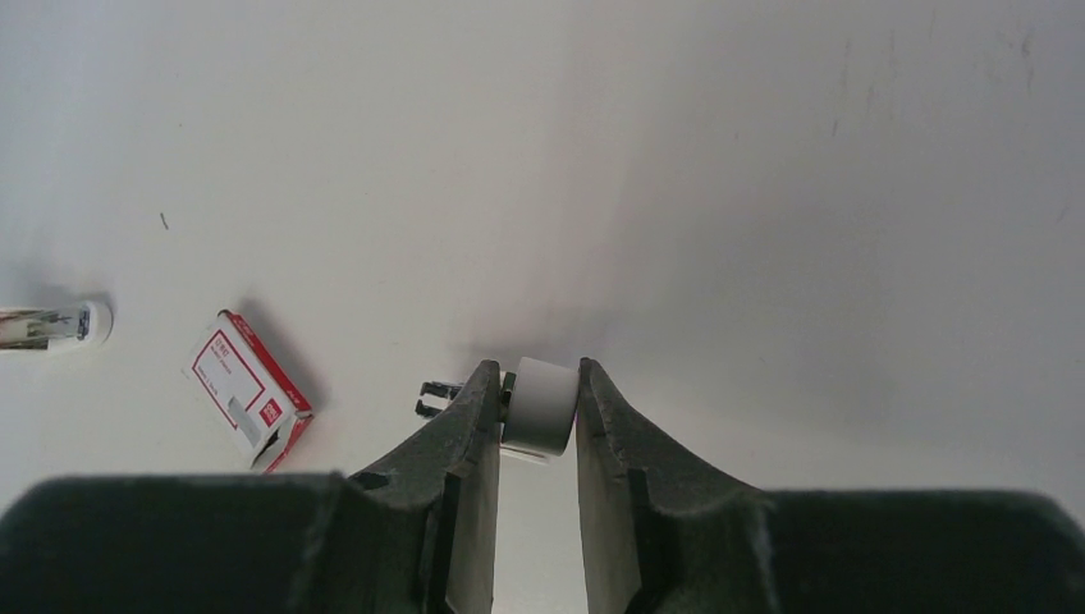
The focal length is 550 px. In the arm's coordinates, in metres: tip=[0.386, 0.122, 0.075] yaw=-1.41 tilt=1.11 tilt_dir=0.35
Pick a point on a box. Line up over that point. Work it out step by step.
Box: at (253, 397)
Where the gripper would land: (540, 370)
Error right in the picture ≈ -0.160 m
Error up in the picture ≈ -0.005 m
Picture right, in the arm's axes = (cos(yaw), sin(yaw)) = (cos(-1.41), sin(-1.41)) = (0.160, -0.987)
Picture up, in the arm's axes = (-sin(yaw), cos(yaw)) = (0.987, 0.160)
Move = error right · picture right + error up · picture up = -0.160 · (0.160, -0.987) + (-0.005) · (0.987, 0.160) = (-0.031, 0.157) m
Goal = tip + move = (0.386, 0.122) + (-0.031, 0.157) = (0.355, 0.279) m
Distance to move = √((-0.031)² + 0.157²) = 0.160 m
Lined up already (within 0.02 m)? 0.160 ≥ 0.02, so no
